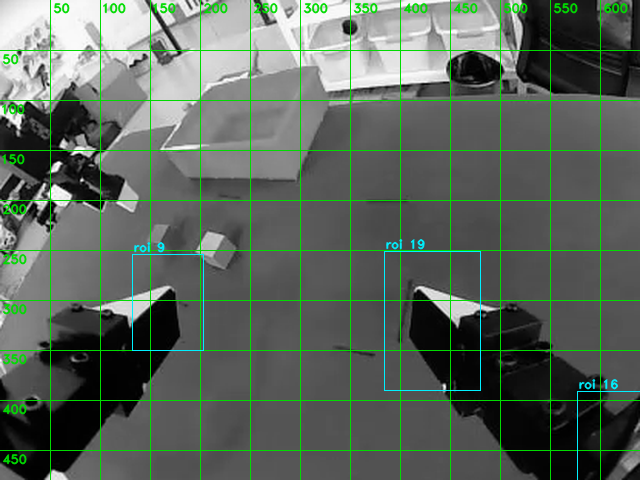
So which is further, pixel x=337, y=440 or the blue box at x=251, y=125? The blue box at x=251, y=125
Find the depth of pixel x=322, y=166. 0.41m
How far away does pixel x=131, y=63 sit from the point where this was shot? 3.51m
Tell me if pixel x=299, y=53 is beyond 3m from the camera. No
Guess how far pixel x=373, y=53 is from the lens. 1.44m
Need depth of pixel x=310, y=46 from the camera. 1.43m
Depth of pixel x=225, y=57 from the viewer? 2.66m
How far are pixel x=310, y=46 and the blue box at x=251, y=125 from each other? 1.20m
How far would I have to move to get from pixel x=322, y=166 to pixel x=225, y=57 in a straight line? 2.93m
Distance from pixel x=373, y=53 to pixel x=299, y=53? 0.38m
